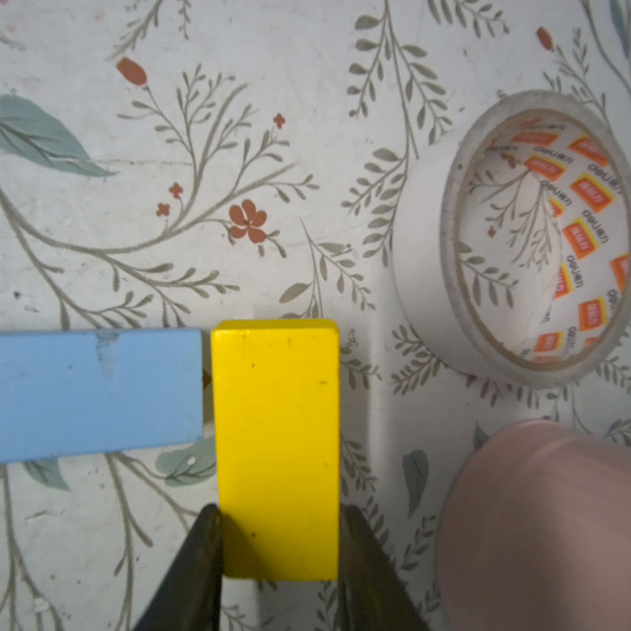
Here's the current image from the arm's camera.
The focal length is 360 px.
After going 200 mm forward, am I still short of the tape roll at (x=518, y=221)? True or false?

False.

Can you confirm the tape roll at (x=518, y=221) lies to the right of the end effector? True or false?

True.

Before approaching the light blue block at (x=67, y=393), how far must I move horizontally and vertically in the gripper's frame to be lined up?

Left: 5.4 cm, up: 3.3 cm.

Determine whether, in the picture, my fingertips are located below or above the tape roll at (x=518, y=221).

Below.

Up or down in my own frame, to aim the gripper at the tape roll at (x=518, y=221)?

Up.

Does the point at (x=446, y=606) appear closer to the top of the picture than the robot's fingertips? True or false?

False.

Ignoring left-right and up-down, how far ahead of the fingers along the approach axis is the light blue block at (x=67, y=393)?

Roughly 0.9 cm.

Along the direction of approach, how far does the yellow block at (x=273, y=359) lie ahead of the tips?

Roughly 0.8 cm.

